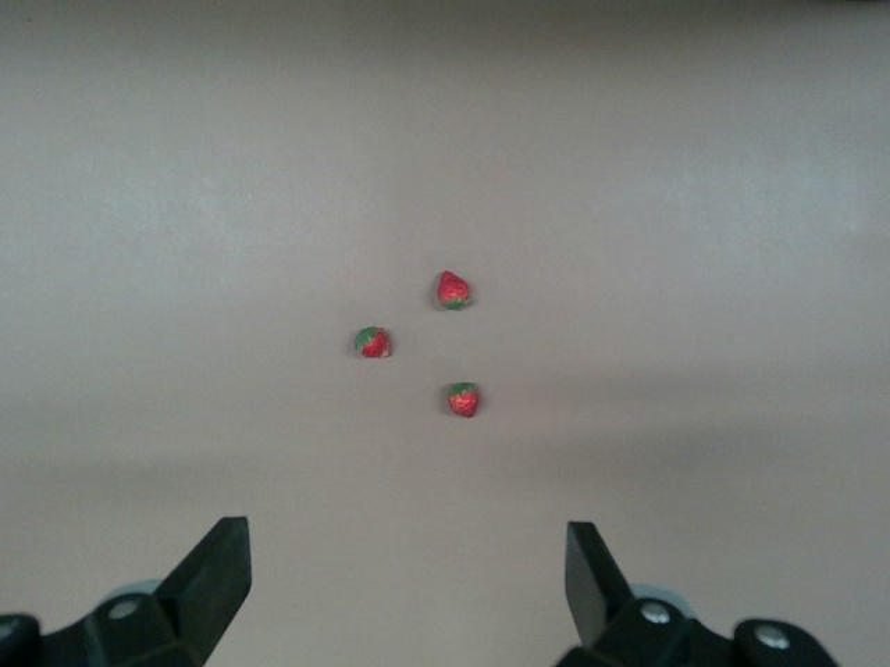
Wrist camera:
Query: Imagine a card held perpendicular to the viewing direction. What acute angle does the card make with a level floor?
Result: 7 degrees.
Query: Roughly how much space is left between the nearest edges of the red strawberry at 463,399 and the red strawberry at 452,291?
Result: 0.074 metres.
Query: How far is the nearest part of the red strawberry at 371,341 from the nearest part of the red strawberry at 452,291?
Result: 0.063 metres.
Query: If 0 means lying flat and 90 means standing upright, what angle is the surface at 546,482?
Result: 0 degrees.
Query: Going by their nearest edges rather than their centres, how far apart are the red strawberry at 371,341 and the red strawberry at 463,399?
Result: 0.072 metres.
